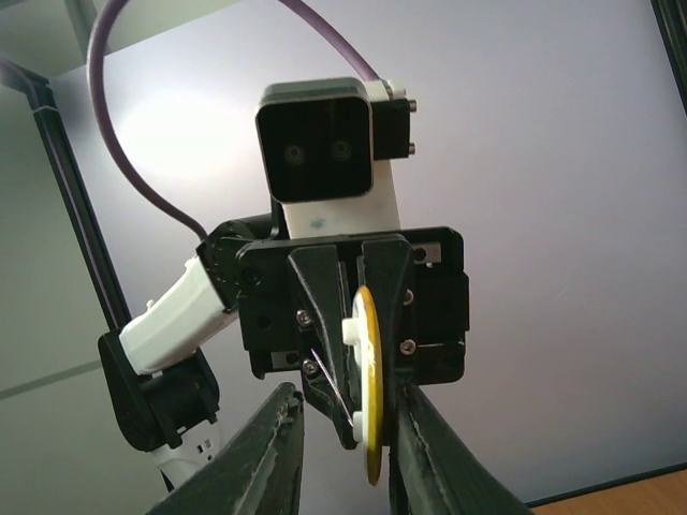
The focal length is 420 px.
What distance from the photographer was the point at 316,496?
0.76 m

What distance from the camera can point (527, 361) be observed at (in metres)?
0.71

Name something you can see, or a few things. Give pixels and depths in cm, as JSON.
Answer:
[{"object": "disc", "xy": [368, 376], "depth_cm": 8.8}]

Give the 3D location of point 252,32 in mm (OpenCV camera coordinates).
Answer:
(-155, -383, 716)

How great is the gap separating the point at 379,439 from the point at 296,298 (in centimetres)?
8.6

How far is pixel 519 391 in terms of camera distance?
2.345 ft

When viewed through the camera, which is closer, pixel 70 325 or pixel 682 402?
pixel 682 402

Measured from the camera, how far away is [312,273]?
0.16 metres

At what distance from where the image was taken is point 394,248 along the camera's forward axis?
0.551ft

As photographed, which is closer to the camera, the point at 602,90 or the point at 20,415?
the point at 602,90

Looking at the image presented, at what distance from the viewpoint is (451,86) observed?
0.69 metres

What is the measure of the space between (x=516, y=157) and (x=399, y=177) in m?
0.20

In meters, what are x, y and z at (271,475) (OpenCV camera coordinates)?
(-0.011, 0.034, 0.064)

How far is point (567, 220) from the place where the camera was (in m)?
0.69

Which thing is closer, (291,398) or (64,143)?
(291,398)

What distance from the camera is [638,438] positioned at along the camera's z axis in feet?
2.30

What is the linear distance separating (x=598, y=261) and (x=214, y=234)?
0.64m

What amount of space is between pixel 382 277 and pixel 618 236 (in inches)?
27.24
